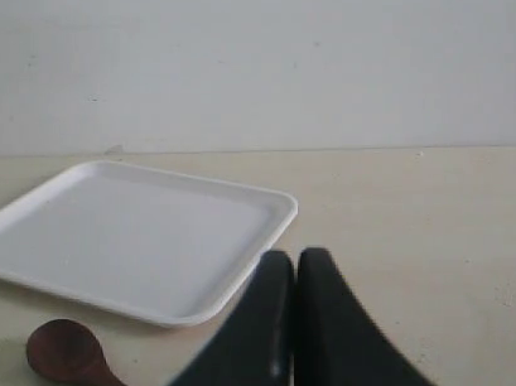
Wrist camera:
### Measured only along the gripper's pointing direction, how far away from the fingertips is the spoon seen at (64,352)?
0.229 metres.

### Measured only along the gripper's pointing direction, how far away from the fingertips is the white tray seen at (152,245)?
0.365 metres.

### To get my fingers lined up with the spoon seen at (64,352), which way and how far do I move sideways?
Left 0.148 metres.

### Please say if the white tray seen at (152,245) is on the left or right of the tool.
Left.

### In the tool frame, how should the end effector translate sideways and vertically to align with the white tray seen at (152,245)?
Left 0.121 metres and down 0.209 metres.

